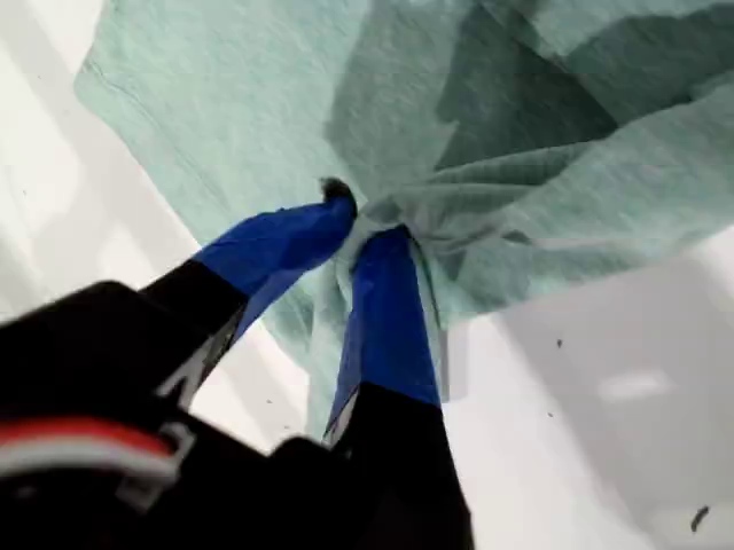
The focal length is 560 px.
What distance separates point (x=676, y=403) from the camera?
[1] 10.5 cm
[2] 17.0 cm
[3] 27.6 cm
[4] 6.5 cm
2

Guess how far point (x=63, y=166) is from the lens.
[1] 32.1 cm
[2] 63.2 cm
1

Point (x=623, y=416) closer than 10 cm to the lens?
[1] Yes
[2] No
2

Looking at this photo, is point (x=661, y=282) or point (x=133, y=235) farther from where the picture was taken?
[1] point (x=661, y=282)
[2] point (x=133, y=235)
2

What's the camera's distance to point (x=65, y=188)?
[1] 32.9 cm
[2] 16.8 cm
1

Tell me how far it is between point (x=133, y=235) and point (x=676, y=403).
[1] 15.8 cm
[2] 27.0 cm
2

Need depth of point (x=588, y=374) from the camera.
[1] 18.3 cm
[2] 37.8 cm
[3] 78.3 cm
1

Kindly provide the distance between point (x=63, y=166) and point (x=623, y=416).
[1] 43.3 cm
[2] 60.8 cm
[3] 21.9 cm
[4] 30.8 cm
4

